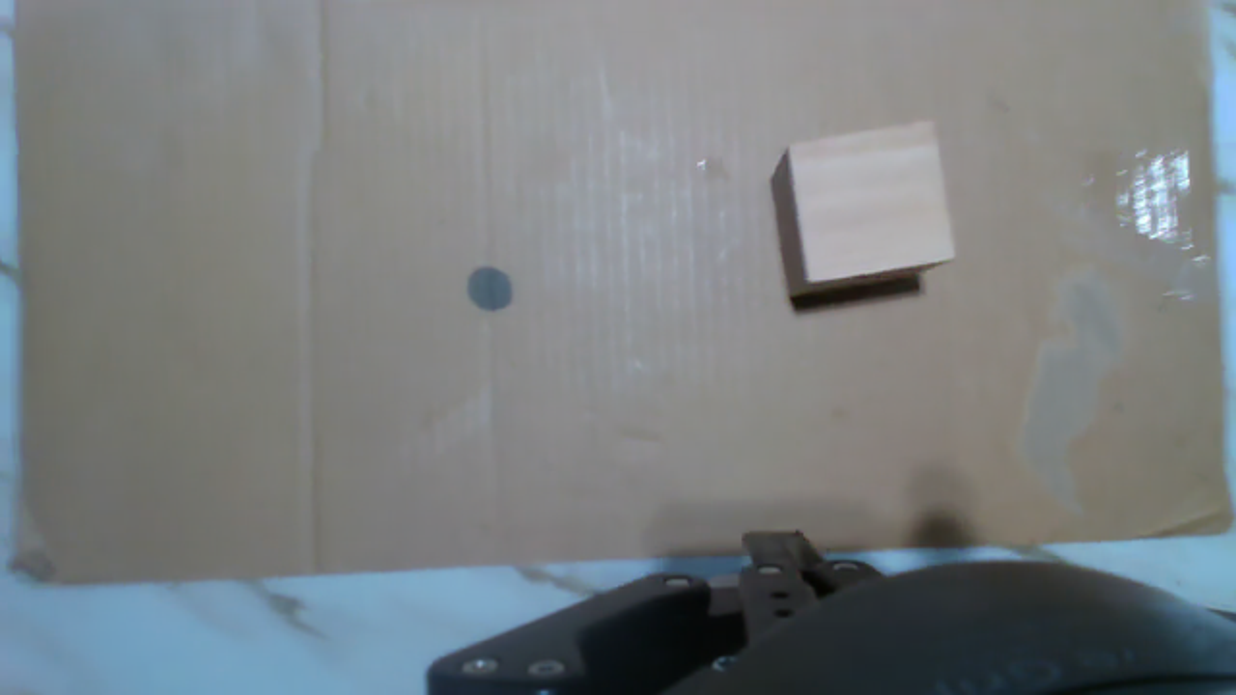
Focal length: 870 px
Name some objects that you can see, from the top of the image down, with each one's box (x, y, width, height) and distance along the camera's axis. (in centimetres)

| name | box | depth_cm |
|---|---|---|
| brown cardboard sheet | [15, 0, 1215, 581] | 42.7 |
| wooden cube | [772, 124, 182, 173] | 36.2 |
| dark gray round disc | [467, 266, 47, 45] | 42.6 |

